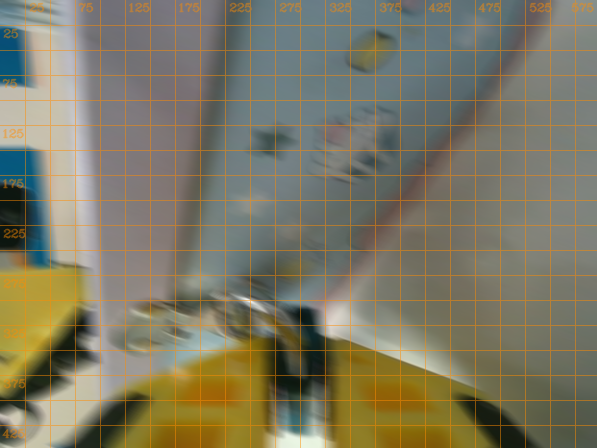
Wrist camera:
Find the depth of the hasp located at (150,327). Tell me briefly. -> 0.079 metres from the camera.
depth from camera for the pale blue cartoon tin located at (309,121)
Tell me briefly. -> The camera is 0.059 metres from the pale blue cartoon tin located at (309,121).
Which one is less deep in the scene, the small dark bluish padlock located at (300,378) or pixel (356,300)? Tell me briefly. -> Closer: the small dark bluish padlock located at (300,378)
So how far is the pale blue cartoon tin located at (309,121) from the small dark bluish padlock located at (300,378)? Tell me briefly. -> roughly 0.054 metres
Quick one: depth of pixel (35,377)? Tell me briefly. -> Maybe 0.200 metres.
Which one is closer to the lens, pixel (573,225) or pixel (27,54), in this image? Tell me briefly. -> Pixel (573,225) is nearer.
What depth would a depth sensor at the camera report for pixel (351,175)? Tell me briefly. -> Its depth is about 0.074 metres.
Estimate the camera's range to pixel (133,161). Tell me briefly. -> That's 0.051 metres.
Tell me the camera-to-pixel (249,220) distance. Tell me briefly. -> Estimated at 0.071 metres.
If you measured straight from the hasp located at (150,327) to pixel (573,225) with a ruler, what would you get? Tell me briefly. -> Around 0.086 metres.
